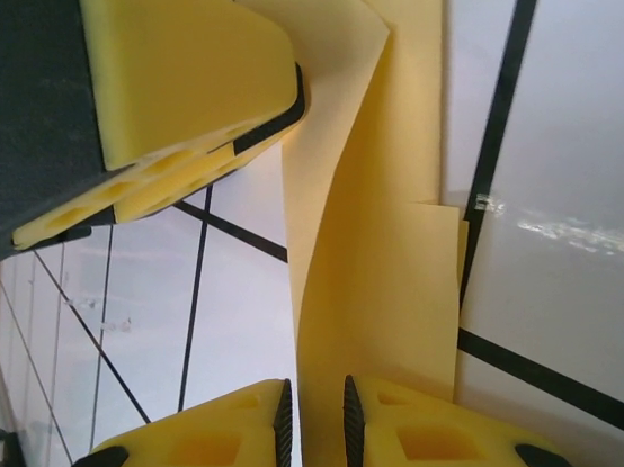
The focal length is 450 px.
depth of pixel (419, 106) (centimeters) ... 9.0
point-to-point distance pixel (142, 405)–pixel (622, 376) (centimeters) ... 19.5
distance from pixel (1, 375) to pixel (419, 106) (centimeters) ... 65.1
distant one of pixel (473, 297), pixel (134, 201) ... pixel (134, 201)
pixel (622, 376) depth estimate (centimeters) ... 6.5
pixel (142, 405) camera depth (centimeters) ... 20.4
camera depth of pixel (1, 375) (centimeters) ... 55.1
